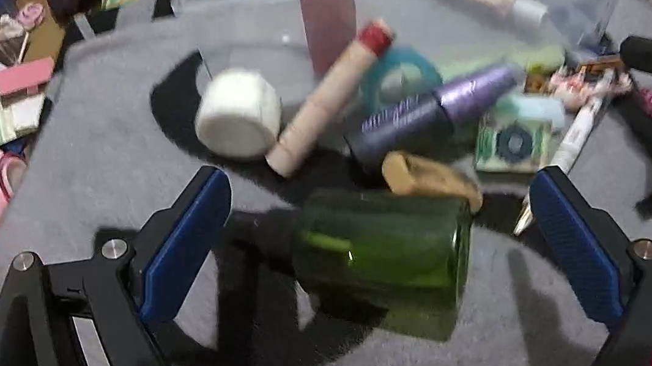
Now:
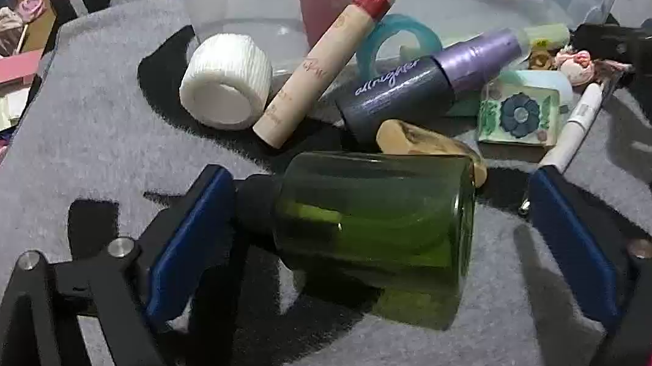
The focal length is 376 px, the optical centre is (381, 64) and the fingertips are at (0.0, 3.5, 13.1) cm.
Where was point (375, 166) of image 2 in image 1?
[381, 204]
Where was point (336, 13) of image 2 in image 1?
[341, 46]
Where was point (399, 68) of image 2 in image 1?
[401, 104]
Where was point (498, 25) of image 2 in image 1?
[495, 52]
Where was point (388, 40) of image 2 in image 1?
[390, 72]
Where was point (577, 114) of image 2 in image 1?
[569, 139]
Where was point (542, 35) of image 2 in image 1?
[538, 60]
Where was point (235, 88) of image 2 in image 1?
[249, 124]
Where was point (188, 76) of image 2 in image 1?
[204, 111]
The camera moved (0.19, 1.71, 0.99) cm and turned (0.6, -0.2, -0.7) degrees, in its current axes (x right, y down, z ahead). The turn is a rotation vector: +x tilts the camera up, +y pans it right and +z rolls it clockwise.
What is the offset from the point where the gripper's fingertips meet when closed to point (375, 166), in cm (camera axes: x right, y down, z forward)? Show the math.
In image 1: (381, 204)
Lens distortion: too large to triangulate
Depth ≈ 10.0 cm
Right of the camera = (x − centre x) × depth ÷ focal length = (375 − 381) × 10.0 ÷ 376 = -0.2 cm
Down from the camera = (y − centre y) × depth ÷ focal length = (166 − 64) × 10.0 ÷ 376 = 2.7 cm
From the fingertips = (right, down, depth) − fingertips = (-0.2, 2.7, 10.0) − (0.0, 3.5, 13.1) = (-0.2, -0.8, -3.1) cm
Between the fingers? maybe
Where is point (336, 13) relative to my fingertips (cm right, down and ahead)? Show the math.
In image 1: (341, 46)
Lens distortion: small
With the camera's turn undone = (341, 46) rotated by (-0.6, 0.2, 0.7) degrees = (343, 49)
Shift in y = 49 − 13 = 36 px
Pixels from centre = 49 − 64 = -15 px
Depth = (focal length × move down − pixels from centre × move ahead) ÷ shift = (376 × 1.71 − (-15) × 0.99) ÷ 36 = (642.96 − (-14.85)) ÷ 36 = 657.81 ÷ 36 = 18.3 cm
Right of the camera = (x − centre x) × depth ÷ focal length = (336 − 381) × 18.3 ÷ 376 = -2.2 cm
Down from the camera = (y − centre y) × depth ÷ focal length = (13 − 64) × 18.3 ÷ 376 = -2.5 cm
From the fingertips = (right, down, depth) − fingertips = (-2.2, -2.5, 18.3) − (0.0, 3.5, 13.1) = (-2.2, -6.0, 5.2) cm
Between the fingers? no
